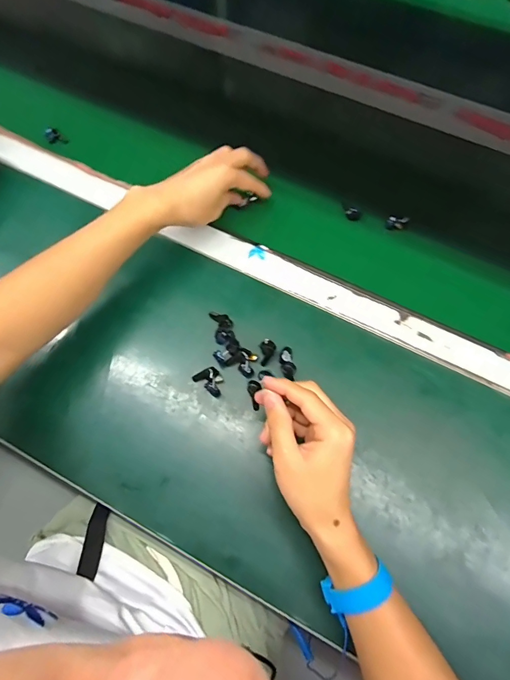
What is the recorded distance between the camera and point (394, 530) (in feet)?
1.264

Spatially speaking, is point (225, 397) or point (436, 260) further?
point (436, 260)

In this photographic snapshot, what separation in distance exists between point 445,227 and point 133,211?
0.613 meters

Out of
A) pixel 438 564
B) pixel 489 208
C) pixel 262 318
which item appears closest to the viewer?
pixel 438 564

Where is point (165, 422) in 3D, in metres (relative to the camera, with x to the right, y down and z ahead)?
(-0.097, 0.089, 0.426)

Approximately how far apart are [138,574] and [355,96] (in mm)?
803

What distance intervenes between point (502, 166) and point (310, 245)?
0.364 m

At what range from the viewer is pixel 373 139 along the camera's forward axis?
76.2 centimetres

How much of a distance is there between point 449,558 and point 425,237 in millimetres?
598

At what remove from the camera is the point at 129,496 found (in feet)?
1.322

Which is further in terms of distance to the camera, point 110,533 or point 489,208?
point 489,208

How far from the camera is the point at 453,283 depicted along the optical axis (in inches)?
29.69

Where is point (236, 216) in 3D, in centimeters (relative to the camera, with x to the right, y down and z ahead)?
(-3.8, -25.3, 80.5)

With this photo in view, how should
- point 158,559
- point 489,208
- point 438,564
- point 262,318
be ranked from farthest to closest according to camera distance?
point 489,208 → point 158,559 → point 262,318 → point 438,564

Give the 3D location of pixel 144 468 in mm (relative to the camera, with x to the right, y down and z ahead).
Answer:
(-115, 134, 411)

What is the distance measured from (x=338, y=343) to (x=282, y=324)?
0.226 feet

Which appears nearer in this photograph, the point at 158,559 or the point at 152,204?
the point at 152,204

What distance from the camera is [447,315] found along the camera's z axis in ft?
2.486

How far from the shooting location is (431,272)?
77.6 cm

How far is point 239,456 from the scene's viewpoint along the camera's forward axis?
0.412 m

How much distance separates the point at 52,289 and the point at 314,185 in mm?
600

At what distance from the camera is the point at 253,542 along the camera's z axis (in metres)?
0.381

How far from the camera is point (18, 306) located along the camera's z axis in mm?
366
